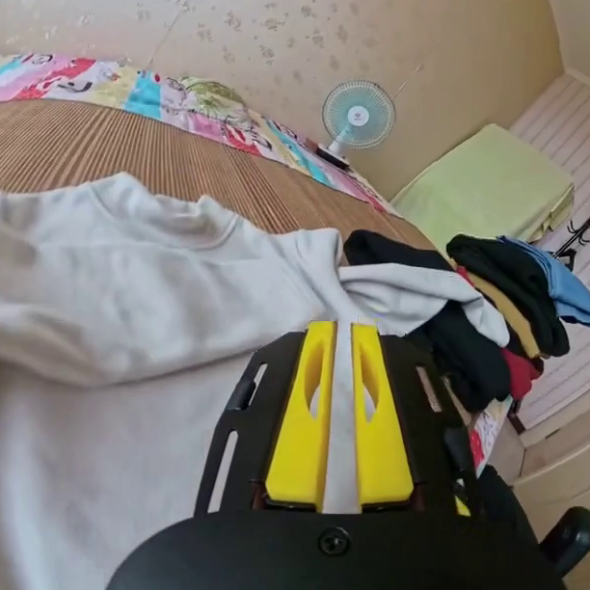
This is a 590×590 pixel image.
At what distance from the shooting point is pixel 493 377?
0.348 metres

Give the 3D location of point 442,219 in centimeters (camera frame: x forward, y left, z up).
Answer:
(179.8, -106.4, 59.6)

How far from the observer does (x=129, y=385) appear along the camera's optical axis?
159 millimetres

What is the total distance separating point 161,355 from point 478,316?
460mm

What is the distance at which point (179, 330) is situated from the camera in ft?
0.643

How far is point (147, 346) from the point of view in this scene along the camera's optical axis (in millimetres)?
175

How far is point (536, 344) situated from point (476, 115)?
2110mm

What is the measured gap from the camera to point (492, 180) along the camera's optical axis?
157.5 centimetres

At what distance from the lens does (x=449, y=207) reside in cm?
176.7

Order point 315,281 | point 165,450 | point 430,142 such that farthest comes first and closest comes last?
point 430,142, point 315,281, point 165,450

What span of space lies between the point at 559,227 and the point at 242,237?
2423 mm

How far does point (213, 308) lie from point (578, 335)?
2.568 metres

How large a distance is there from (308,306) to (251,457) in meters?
0.232

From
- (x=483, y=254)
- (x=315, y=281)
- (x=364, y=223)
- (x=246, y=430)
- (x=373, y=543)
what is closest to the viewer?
(x=373, y=543)

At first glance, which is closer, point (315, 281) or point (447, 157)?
point (315, 281)

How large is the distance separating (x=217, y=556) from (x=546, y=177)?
7.778ft

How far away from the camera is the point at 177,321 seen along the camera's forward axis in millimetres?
199

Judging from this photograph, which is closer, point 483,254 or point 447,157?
point 483,254

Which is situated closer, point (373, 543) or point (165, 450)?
point (373, 543)

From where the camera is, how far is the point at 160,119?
0.587 meters

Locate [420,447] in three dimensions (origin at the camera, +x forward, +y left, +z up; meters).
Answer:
(0.061, -0.034, -0.042)

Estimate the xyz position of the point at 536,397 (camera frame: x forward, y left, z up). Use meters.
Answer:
(1.574, -2.019, -0.828)

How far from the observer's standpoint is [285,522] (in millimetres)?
45
